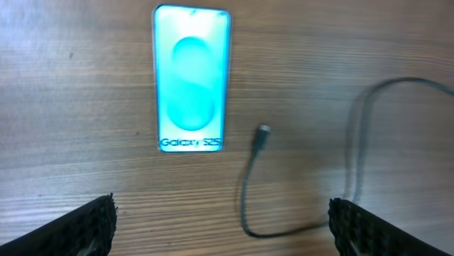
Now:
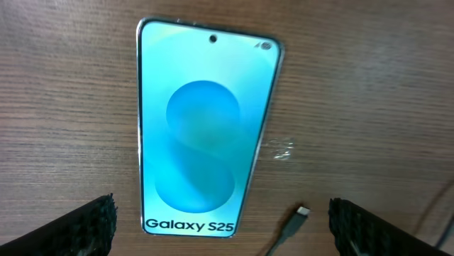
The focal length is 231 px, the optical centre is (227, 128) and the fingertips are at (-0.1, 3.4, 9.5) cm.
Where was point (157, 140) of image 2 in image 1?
[167, 76]
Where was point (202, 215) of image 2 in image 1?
[198, 132]
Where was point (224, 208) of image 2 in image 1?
[211, 124]
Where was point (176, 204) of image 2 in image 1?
[180, 124]
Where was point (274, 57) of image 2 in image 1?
[227, 20]
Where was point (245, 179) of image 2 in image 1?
[221, 102]
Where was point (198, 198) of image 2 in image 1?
[194, 118]
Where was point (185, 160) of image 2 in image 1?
[184, 89]
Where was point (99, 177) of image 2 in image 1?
[130, 110]
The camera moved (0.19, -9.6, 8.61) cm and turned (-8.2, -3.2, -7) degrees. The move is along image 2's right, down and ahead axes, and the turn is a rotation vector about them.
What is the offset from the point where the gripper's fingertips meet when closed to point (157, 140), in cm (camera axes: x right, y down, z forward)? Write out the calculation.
Match in image 1: (167, 76)
Lens distortion: small
Without the rotation = (167, 76) rotated by (8.2, 3.2, 7) degrees = (187, 34)
Parallax in y = 34 - 140 = -106 px
Pixels from centre = 34 - 128 = -94 px
Depth = (focal length × move down - pixels from centre × move ahead) / parallax = (231 × (-9.6) - (-94) × 8.61) / (-106) = (-2217.6 - (-809.34)) / (-106) = -1408.26 / (-106) = 13.3 cm
Right of the camera = (x - centre x) × depth / focal length = (157 - 227) × 13.3 / 231 = -4.0 cm
Down from the camera = (y - centre y) × depth / focal length = (140 - 128) × 13.3 / 231 = 0.7 cm
From the fingertips = (right, down, depth) - fingertips = (-4.0, 0.7, 13.3) - (-0.1, 3.4, 9.5) = (-3.9, -2.7, 3.8) cm
Between the fingers? no
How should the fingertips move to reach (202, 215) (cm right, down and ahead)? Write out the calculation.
Match in image 1: (198, 132)
Lens distortion: small
Without the rotation = (198, 132) rotated by (8.2, 3.2, 7) degrees = (213, 96)
Parallax in y = 96 - 215 = -119 px
Pixels from centre = 96 - 128 = -32 px
Depth = (focal length × move down - pixels from centre × move ahead) / parallax = (231 × (-9.6) - (-32) × 8.61) / (-119) = (-2217.6 - (-275.52)) / (-119) = -1942.08 / (-119) = 16.3 cm
Right of the camera = (x - centre x) × depth / focal length = (202 - 227) × 16.3 / 231 = -1.8 cm
Down from the camera = (y - centre y) × depth / focal length = (215 - 128) × 16.3 / 231 = 6.1 cm
From the fingertips = (right, down, depth) - fingertips = (-1.8, 6.1, 16.3) - (-0.1, 3.4, 9.5) = (-1.7, 2.7, 6.8) cm
Between the fingers? no
